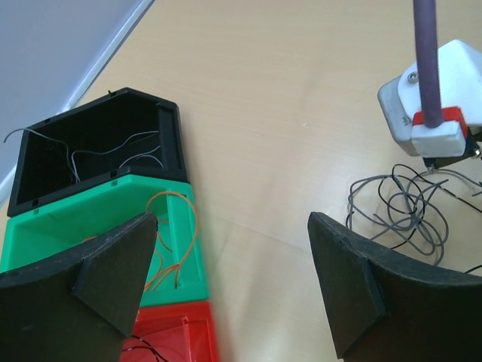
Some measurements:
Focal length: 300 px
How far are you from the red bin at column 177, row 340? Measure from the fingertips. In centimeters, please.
My estimate: 18.4 centimetres.
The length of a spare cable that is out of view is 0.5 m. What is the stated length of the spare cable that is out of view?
0.5 m
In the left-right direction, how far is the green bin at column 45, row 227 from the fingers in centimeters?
19.7 centimetres left, roughly.
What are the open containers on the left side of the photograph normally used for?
Storing and sorting items
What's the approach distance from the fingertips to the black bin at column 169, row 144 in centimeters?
15.8 centimetres in the pointing direction.
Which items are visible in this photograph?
Bins, cables, gripper fingers, a white and red object, a table
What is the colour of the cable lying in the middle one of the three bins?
Orange
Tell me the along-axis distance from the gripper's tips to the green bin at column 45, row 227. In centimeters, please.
Still 7.4 centimetres.
